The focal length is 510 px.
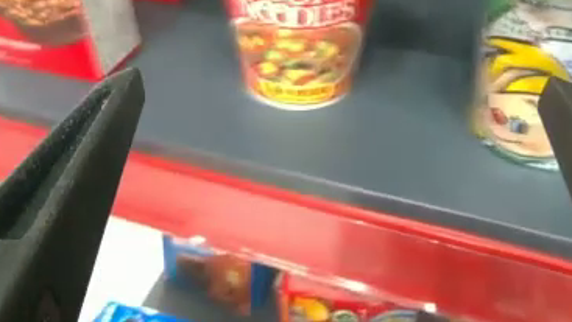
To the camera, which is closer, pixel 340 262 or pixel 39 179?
pixel 39 179

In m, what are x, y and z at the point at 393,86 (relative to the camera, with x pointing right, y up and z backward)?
(0.064, 0.045, -0.300)

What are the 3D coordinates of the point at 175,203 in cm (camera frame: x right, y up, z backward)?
(-5.7, -2.2, -27.0)

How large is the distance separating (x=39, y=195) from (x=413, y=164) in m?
0.195

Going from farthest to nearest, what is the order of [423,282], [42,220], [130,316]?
[130,316] > [423,282] > [42,220]

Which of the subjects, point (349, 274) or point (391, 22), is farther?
point (391, 22)

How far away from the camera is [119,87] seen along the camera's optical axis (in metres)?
0.114

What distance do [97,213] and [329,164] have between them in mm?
163

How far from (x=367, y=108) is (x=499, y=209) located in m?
0.091

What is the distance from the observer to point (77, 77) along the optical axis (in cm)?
30.5

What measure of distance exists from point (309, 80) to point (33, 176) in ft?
0.635

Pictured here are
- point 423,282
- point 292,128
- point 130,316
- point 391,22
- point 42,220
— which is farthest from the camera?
point 130,316

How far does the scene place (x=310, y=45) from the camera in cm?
25.0

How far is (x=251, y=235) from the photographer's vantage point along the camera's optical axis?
0.262m

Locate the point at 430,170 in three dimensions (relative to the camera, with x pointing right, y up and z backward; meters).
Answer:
(0.071, -0.004, -0.249)

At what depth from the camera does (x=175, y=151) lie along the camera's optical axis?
26.3 centimetres

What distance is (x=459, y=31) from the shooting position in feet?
1.128

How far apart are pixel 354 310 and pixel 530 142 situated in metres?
0.374

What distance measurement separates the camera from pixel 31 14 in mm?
279

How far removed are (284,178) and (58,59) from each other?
6.19 inches

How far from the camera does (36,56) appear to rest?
0.301 m

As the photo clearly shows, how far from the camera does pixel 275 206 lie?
9.80 inches
